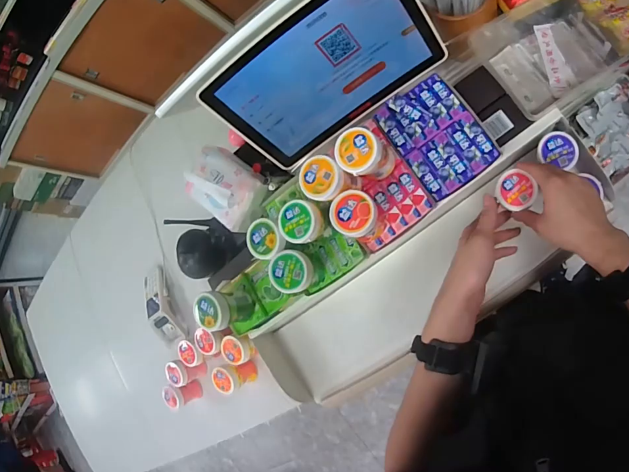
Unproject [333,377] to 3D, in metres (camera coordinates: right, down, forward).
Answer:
(0.023, 0.238, 0.653)

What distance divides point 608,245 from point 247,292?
491 millimetres

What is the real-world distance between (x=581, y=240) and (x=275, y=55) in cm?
37.7

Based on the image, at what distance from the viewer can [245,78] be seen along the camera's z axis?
15.84 inches

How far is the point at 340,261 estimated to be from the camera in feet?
1.880

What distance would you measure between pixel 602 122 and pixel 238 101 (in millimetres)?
566

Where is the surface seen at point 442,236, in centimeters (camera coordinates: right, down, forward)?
(18.4, 0.2, 56.6)

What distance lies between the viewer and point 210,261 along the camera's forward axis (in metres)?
0.725

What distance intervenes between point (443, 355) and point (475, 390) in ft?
0.186

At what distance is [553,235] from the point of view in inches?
15.02

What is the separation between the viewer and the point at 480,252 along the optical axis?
0.396 m

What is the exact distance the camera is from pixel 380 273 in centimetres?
61.8

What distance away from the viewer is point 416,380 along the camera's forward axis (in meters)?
0.415

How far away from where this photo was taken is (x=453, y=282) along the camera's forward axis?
0.406 m

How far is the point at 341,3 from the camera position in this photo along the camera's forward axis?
0.358 meters

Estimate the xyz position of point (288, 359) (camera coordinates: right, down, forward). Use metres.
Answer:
(-0.055, 0.221, 0.708)
